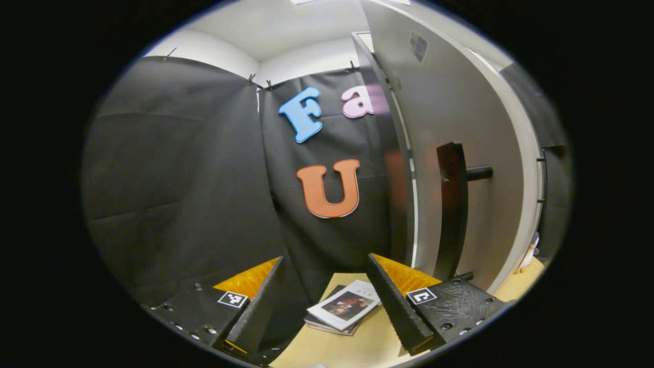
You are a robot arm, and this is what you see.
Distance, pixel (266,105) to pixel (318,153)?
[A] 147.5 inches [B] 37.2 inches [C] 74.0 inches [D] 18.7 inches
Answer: [D]
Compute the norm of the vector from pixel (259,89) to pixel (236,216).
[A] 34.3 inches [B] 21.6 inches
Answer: [A]
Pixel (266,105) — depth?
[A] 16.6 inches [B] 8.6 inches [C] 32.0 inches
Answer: [C]
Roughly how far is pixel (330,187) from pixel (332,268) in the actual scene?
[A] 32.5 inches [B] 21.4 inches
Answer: [B]
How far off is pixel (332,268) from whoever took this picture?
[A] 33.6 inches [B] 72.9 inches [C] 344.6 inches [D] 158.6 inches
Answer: [A]
